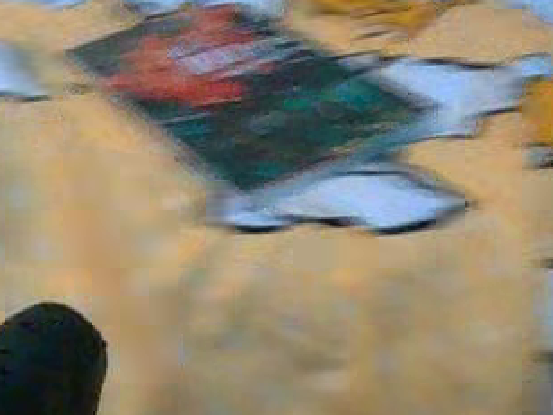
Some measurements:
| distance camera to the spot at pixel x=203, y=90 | 43.9 centimetres |
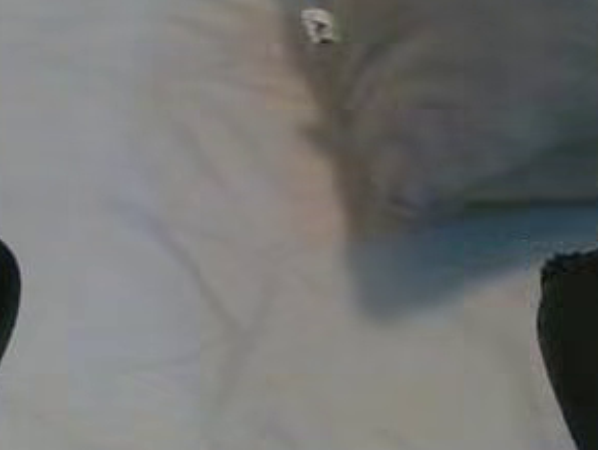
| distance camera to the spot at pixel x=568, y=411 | 9.8 centimetres |
